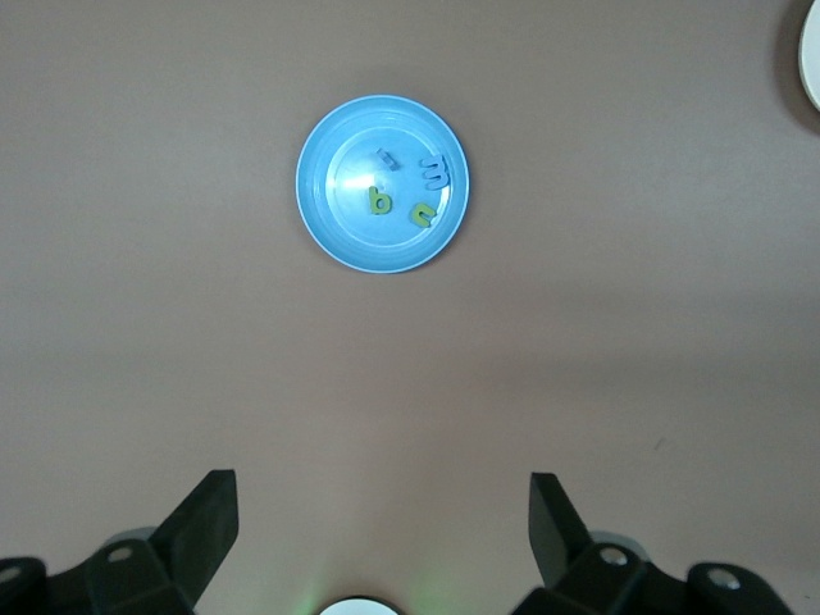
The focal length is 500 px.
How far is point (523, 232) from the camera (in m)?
0.596
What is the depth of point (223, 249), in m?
0.611
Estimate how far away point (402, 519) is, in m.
0.669
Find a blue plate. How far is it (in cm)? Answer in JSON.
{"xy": [382, 178], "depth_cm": 58.5}
